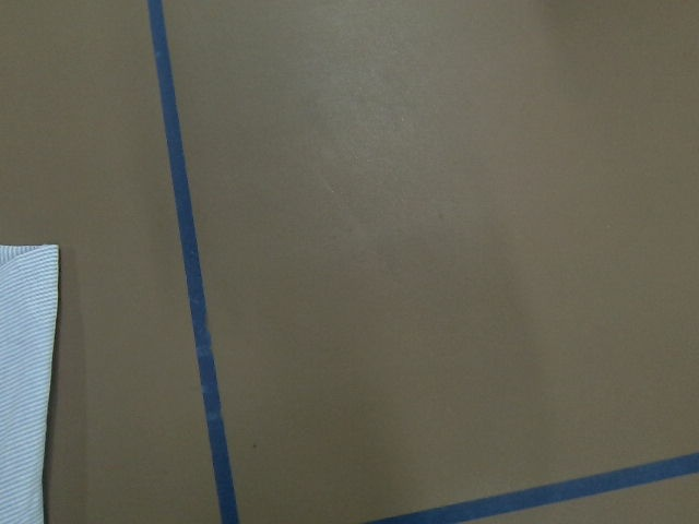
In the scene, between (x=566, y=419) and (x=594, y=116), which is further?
(x=594, y=116)

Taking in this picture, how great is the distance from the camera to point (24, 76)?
0.345 meters

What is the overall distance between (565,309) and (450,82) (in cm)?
15.7

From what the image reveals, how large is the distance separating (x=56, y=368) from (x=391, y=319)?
207mm

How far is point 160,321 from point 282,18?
0.214m

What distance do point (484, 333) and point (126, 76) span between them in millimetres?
286

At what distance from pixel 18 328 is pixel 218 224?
136mm

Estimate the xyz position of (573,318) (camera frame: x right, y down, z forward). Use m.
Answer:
(0.129, 0.033, 0.292)

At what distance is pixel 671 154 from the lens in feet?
0.995

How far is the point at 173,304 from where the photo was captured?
311 mm

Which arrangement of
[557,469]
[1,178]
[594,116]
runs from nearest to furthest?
1. [557,469]
2. [594,116]
3. [1,178]

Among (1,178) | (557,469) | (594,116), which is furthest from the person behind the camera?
(1,178)

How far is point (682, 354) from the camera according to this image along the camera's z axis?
0.284 m

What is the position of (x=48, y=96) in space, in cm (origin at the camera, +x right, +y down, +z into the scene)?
(-20.5, -11.1, 34.1)

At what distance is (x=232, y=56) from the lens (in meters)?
0.336

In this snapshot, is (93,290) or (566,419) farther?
(93,290)

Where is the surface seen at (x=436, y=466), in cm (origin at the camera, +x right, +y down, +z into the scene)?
(4.8, 11.6, 28.4)

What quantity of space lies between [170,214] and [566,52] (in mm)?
270

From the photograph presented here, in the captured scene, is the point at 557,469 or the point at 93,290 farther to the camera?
the point at 93,290

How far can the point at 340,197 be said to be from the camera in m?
0.314

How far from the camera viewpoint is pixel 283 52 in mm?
333

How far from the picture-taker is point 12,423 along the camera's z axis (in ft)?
0.964

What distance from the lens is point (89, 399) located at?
30.5 centimetres
